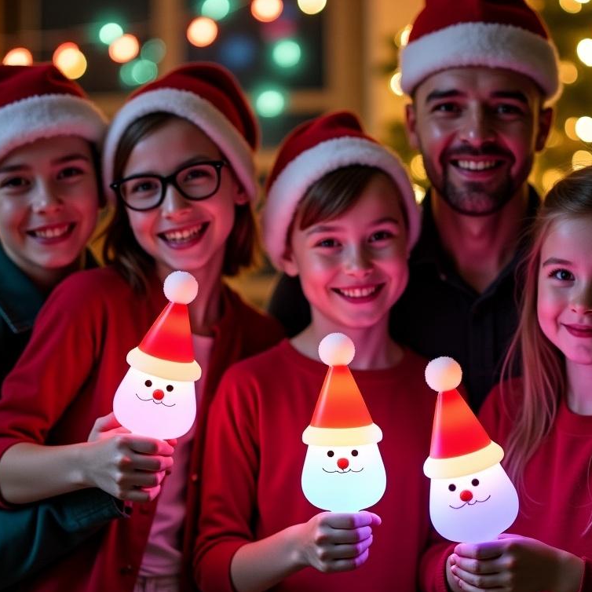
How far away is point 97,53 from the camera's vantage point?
544cm

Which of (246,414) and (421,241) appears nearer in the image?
(246,414)

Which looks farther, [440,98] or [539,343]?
[440,98]

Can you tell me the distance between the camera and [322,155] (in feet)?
6.86

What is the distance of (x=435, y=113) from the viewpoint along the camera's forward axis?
2.43 meters

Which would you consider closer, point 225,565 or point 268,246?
point 225,565

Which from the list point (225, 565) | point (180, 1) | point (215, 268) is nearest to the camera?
point (225, 565)

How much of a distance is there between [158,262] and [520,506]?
3.04ft

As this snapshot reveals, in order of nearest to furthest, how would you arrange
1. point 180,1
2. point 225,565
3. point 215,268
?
point 225,565, point 215,268, point 180,1

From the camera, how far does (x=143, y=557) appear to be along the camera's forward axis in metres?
1.93

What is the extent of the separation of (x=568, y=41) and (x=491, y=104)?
5.19 feet

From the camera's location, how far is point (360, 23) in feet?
17.1

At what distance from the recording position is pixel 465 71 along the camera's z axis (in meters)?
2.38

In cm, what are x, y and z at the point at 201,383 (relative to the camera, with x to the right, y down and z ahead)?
(-20, 18, 205)

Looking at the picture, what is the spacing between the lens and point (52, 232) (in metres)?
2.17

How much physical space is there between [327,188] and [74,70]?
10.4ft

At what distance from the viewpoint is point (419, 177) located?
3.76 metres

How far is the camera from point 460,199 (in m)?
2.36

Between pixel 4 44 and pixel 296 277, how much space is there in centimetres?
338

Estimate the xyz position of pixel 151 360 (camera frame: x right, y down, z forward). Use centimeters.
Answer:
(-24, 11, 161)

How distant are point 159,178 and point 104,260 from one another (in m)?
0.28

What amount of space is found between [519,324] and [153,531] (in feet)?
2.82

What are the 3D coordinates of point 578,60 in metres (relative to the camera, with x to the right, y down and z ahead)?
(1.09, -0.91, 3.78)
